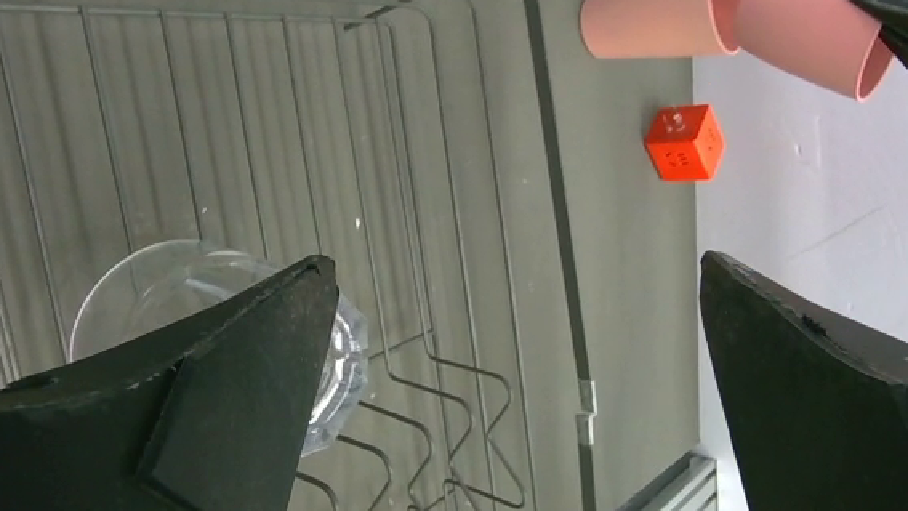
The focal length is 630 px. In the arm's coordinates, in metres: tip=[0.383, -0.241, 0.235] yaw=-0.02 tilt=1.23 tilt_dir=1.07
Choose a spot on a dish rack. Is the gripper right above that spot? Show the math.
Dish rack: at (263, 82)
Spot straight below the gripper: (147, 264)
Offset right in the image ≈ 0.052 m
Offset up in the image ≈ 0.096 m
Image right, in the arm's axes = (cos(yaw), sin(yaw)) = (cos(-0.02), sin(-0.02)) = (1.000, -0.020)
Image up, in the arm's axes = (-sin(yaw), cos(yaw)) = (0.020, 1.000)
Move = offset right × image right + offset up × image up = 0.052 × (1.000, -0.020) + 0.096 × (0.020, 1.000) = (0.054, 0.095) m
New position = tip + move = (0.383, -0.241) + (0.054, 0.095) = (0.437, -0.146) m
Length of the move = √(0.054² + 0.095²) = 0.109 m
Lined up (within 0.02 m)? 0.109 ≥ 0.02, so no
